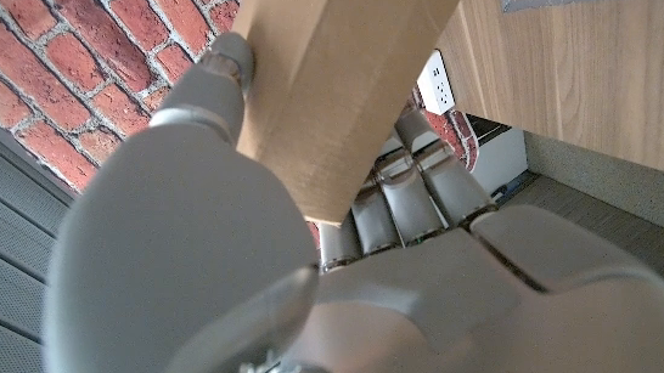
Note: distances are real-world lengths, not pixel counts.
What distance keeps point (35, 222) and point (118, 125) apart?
3.658 feet

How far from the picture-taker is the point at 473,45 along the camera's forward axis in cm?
51.1

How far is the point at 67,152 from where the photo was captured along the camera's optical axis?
1.791 ft

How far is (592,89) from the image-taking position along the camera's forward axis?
358mm

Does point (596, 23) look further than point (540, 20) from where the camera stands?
No

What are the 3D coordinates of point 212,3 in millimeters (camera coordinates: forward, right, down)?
(537, -234, -331)

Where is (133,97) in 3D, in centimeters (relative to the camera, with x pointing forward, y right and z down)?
(54.9, -39.1, -16.1)

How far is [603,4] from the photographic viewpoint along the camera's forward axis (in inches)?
11.65

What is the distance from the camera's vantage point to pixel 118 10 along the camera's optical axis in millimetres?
502

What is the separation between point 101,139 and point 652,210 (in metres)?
2.01

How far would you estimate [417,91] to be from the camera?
0.72 m

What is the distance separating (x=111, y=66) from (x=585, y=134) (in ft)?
2.71

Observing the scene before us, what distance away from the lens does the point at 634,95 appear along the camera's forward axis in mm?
318

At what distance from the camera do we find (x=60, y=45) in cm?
49.6

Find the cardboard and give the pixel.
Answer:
(355,67)

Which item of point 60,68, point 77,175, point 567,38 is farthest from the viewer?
point 77,175

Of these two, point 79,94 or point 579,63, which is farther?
point 79,94

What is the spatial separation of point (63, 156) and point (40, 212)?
107.5 cm
